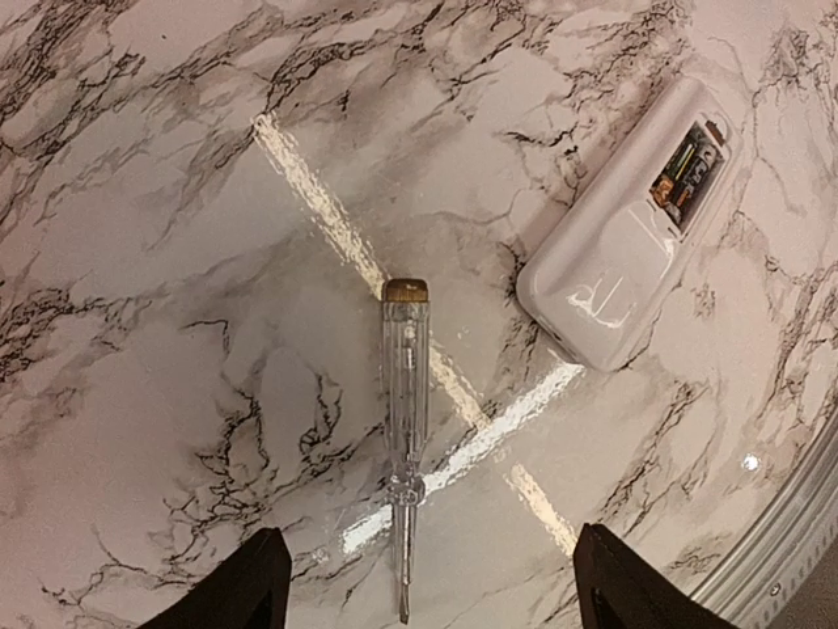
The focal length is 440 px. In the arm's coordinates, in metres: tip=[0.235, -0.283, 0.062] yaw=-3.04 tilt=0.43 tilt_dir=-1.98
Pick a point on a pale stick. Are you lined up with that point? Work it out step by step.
Pale stick: at (402, 434)
Spot straight below the gripper: (397, 471)
Gap right in the image ≈ 0.002 m
Gap up in the image ≈ 0.013 m
Image right, in the arm's axes = (cos(yaw), sin(yaw)) = (cos(-3.04), sin(-3.04)) = (-0.995, -0.101)
Image up, in the arm's axes = (-sin(yaw), cos(yaw)) = (0.101, -0.995)
Move = gap right × image right + gap up × image up = 0.002 × (-0.995, -0.101) + 0.013 × (0.101, -0.995) = (-0.001, -0.013) m
Goal = tip + move = (0.235, -0.283) + (-0.001, -0.013) = (0.234, -0.296) m
Distance to move = √((-0.001)² + (-0.013)²) = 0.013 m
Lined up (within 0.02 m)? 0.013 < 0.02, so yes
